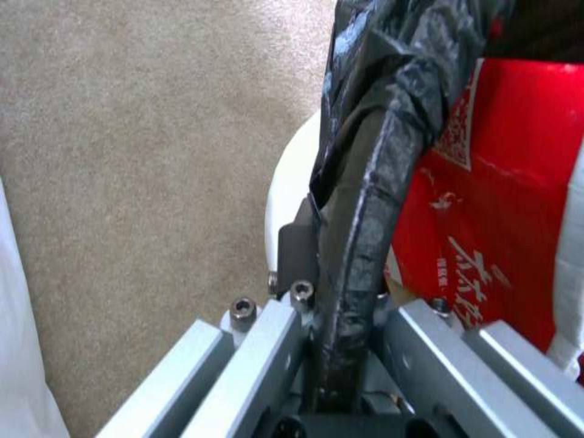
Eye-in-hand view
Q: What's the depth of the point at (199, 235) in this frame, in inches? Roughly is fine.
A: about 17 inches
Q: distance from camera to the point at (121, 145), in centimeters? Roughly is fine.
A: about 42 centimeters
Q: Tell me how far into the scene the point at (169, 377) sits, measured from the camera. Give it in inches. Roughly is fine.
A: about 3 inches
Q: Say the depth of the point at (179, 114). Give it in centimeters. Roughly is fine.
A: about 46 centimeters
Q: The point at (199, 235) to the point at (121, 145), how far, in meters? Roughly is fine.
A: about 0.15 meters
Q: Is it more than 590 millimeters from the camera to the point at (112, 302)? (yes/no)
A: no
